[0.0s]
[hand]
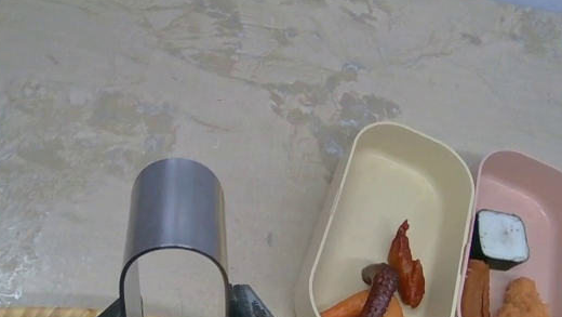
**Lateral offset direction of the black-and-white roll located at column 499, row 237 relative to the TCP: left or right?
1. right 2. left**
1.

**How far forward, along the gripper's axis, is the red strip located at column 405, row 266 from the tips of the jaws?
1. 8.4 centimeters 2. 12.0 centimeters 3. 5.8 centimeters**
2.

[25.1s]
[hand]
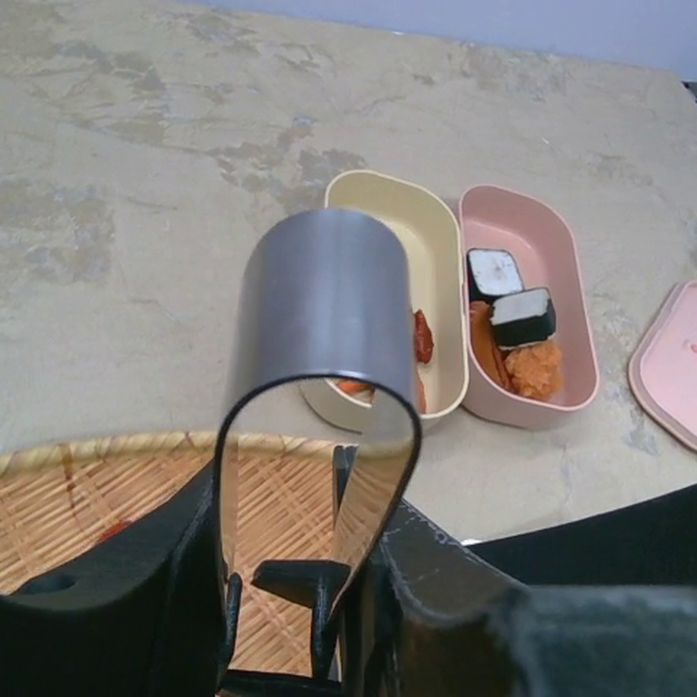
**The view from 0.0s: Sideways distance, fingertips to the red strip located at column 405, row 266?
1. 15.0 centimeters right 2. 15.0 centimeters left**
1.

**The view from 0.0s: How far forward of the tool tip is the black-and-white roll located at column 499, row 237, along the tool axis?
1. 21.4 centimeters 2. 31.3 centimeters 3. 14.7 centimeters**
3.

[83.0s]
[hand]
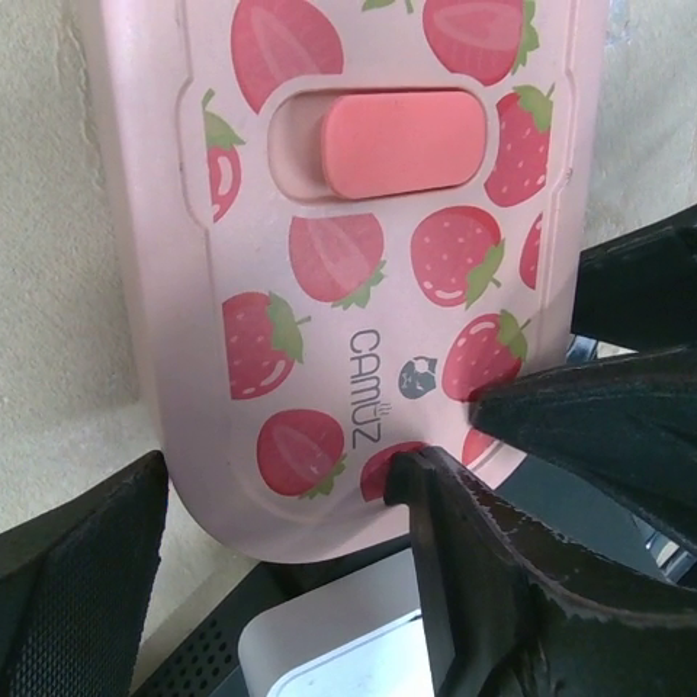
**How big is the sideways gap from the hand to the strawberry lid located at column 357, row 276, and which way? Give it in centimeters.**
1.4 centimeters right

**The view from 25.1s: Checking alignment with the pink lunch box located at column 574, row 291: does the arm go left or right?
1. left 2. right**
2.

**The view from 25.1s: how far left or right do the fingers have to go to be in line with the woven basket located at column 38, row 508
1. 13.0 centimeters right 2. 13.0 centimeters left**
2.

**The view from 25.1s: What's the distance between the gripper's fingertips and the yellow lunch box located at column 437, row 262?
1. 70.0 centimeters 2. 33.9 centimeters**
2.

